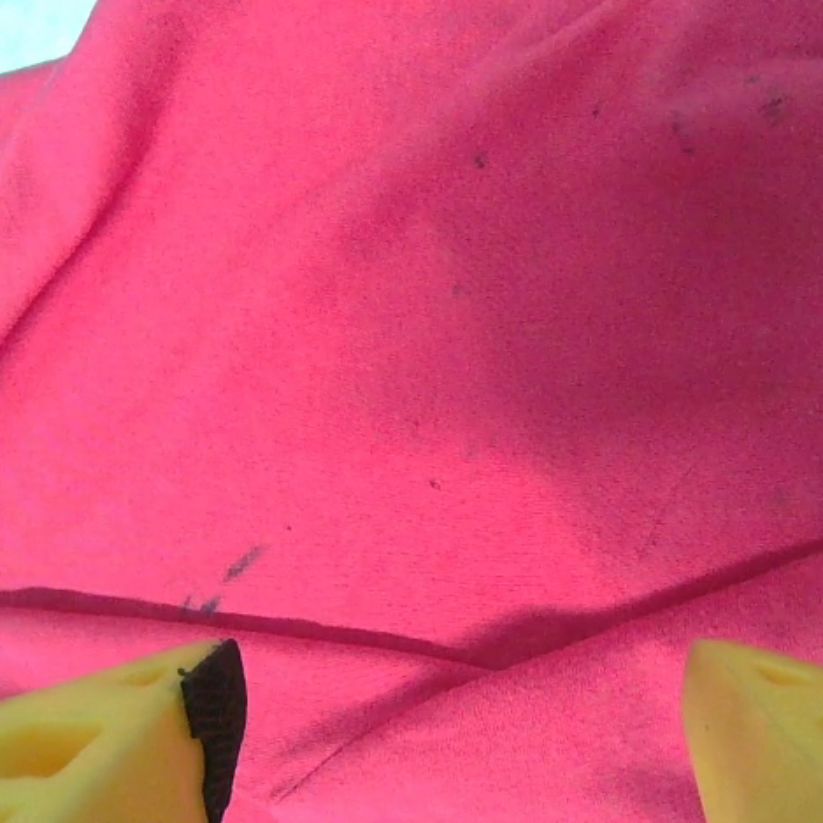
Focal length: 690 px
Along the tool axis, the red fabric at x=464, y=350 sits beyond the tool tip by 3.0 in.
